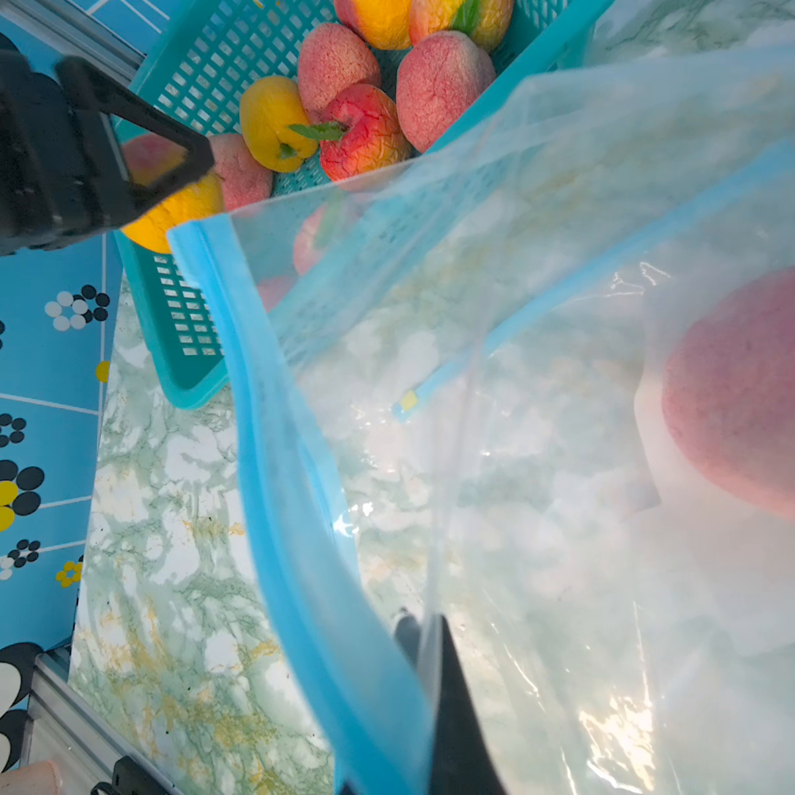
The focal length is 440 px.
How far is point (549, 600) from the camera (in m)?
0.278
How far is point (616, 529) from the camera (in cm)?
26.5
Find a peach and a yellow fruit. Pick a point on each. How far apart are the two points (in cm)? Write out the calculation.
Peach: pixel (444, 70), depth ≈ 26.2 cm
Yellow fruit: pixel (271, 108), depth ≈ 35.3 cm
Difference across the image ≈ 13.3 cm
Depth difference = 35.3 - 26.2 = 9.1 cm
Straight-line distance = sqrt(difference across the image^2 + depth difference^2) = sqrt(13.3^2 + 9.1^2) = 16.1 cm
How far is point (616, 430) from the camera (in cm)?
27.0
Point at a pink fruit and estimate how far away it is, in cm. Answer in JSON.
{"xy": [245, 177], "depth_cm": 38.6}
